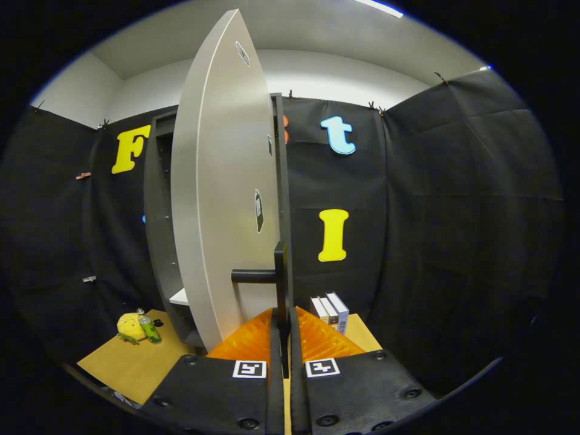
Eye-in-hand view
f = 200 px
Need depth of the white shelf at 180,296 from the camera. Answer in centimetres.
roughly 46.2 cm
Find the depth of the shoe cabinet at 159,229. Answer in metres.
roughly 0.450 m
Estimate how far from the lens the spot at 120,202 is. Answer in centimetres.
roughly 72.9 cm
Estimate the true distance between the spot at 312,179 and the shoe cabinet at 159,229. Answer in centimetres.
roughly 71.2 cm
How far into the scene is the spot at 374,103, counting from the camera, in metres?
roughly 0.994 m
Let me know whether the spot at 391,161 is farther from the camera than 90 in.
no
